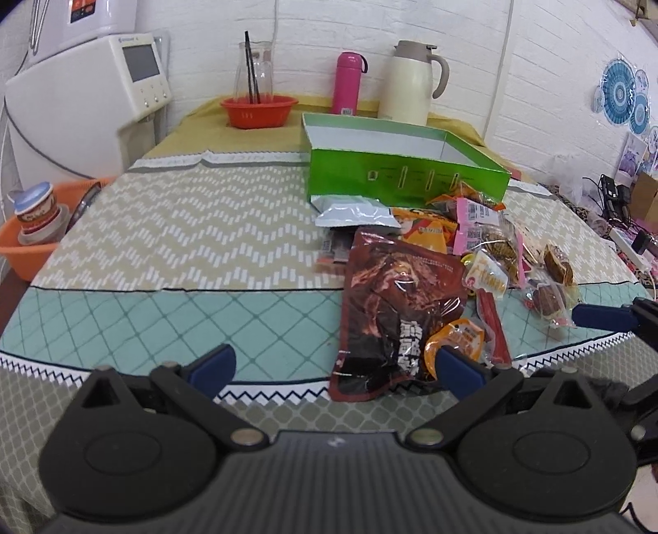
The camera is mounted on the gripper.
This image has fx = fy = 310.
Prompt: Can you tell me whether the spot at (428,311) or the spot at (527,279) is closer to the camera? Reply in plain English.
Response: That's the spot at (428,311).

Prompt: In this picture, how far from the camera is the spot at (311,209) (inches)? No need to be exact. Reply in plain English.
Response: Somewhere near 13 in.

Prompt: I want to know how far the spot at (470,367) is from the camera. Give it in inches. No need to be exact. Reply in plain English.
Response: 4 in or so.

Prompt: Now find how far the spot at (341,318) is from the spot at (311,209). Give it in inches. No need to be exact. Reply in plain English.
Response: ~7 in

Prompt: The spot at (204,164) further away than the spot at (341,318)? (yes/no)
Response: yes

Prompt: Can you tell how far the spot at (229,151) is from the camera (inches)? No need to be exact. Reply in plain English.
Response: It's about 19 in away.

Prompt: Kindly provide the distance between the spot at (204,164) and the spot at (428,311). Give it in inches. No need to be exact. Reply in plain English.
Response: I get 15 in.

